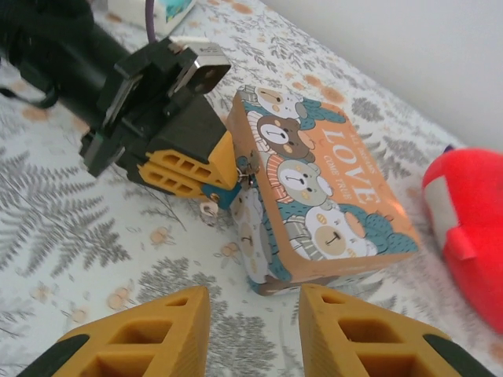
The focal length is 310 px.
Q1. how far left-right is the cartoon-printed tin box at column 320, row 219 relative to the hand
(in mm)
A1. right 49

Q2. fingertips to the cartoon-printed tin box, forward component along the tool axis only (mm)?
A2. 124

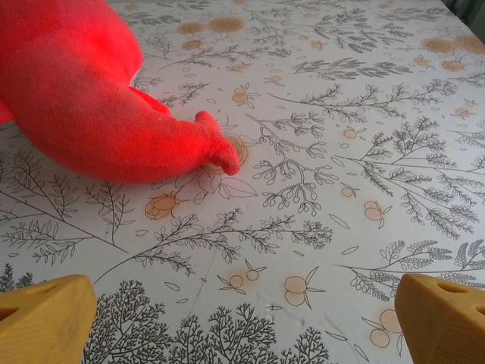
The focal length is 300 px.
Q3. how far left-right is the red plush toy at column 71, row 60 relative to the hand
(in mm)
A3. left 99

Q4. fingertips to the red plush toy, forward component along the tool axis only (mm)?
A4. 114

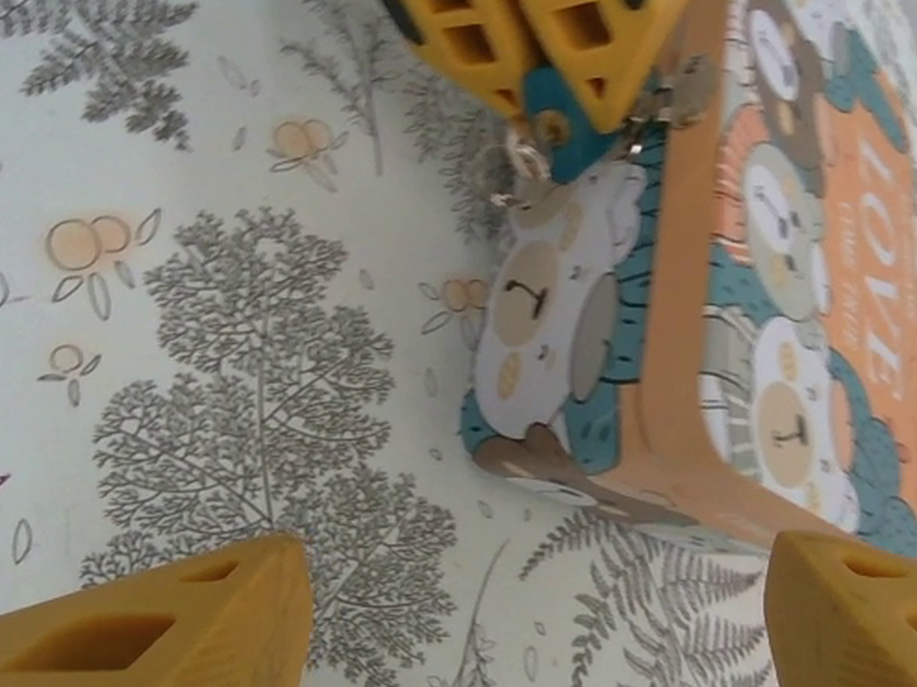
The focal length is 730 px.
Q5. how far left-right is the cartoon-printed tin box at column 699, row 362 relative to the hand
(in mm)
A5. right 34

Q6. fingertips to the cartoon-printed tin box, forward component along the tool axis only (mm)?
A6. 61

